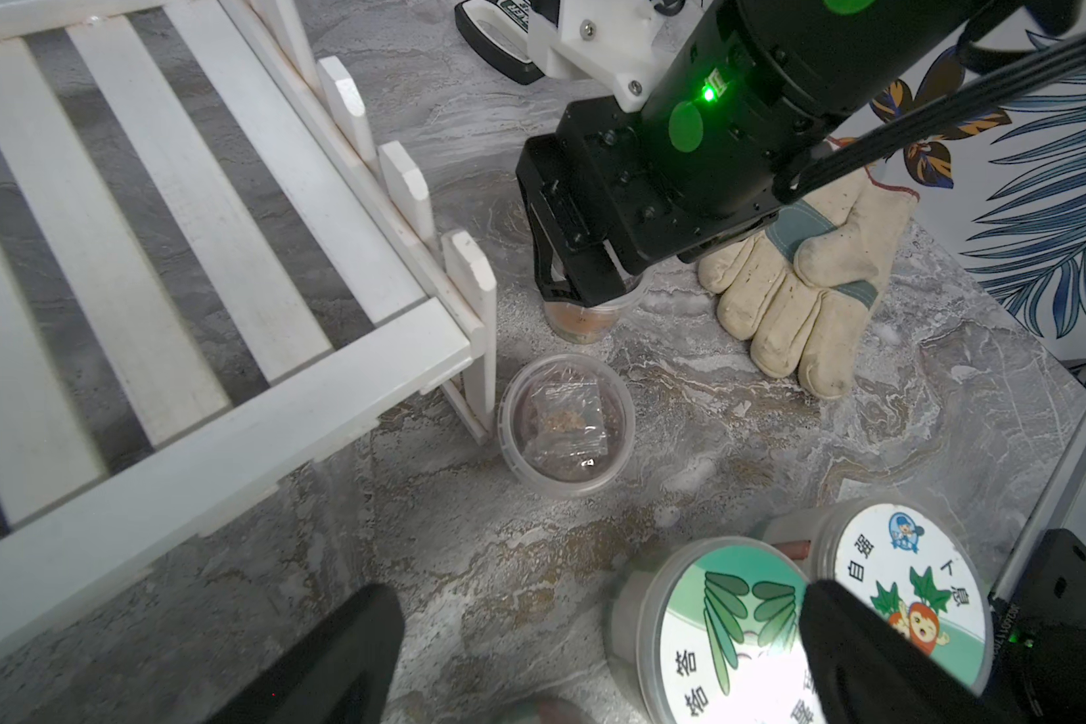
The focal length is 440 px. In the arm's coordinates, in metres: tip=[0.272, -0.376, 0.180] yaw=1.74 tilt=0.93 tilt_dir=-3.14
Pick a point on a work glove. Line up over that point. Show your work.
Work glove: at (797, 281)
Where the gripper would land: (536, 595)
Error right in the picture ≈ 0.193 m
Error up in the picture ≈ 0.210 m
Picture right, in the arm's axes = (cos(yaw), sin(yaw)) = (cos(1.74), sin(1.74)) = (-0.168, 0.986)
Picture up, in the arm's axes = (-sin(yaw), cos(yaw)) = (-0.986, -0.168)
Move = error right * picture right + error up * picture up = 0.193 * (-0.168, 0.986) + 0.210 * (-0.986, -0.168) = (-0.239, 0.155) m
New position = tip + move = (0.272, -0.376) + (-0.239, 0.155) = (0.033, -0.221) m
Distance to move = sqrt((-0.239)^2 + 0.155^2) = 0.285 m
Lined up before the move (within 0.02 m)? 0.285 >= 0.02, so no
